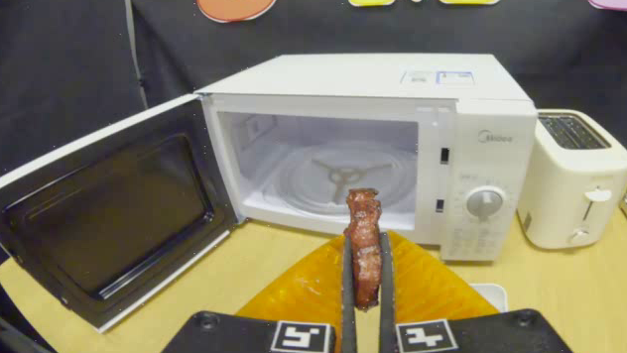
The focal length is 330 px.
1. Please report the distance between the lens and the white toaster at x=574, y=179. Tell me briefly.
About 29.2 centimeters.
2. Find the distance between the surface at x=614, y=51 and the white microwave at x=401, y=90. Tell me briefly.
About 62.9 centimeters.
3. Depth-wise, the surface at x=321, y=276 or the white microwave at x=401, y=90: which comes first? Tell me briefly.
Looks like the surface at x=321, y=276.
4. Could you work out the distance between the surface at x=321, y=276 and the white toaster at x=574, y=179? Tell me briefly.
Around 35.8 centimeters, point to point.
